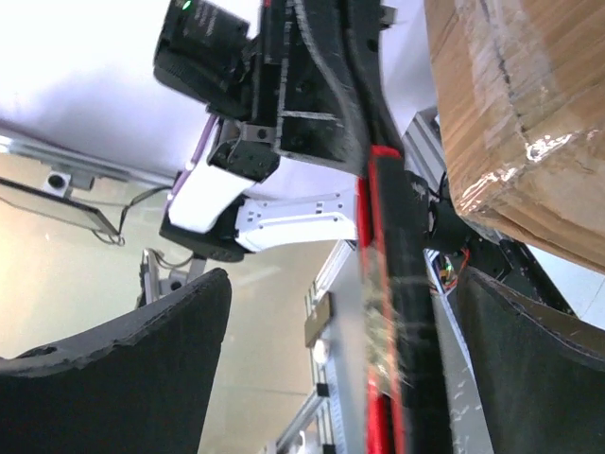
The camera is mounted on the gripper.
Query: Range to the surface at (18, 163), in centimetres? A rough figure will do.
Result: 76 cm
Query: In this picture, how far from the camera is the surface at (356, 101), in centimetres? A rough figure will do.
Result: 18 cm
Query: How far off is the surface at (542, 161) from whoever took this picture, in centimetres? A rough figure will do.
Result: 19 cm
